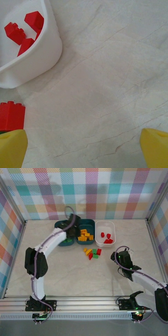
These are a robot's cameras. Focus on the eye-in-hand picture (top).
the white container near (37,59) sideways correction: Left by 6.3 cm.
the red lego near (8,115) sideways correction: Left by 10.6 cm.
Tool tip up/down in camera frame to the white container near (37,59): Up.
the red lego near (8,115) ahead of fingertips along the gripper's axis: 8.8 cm.
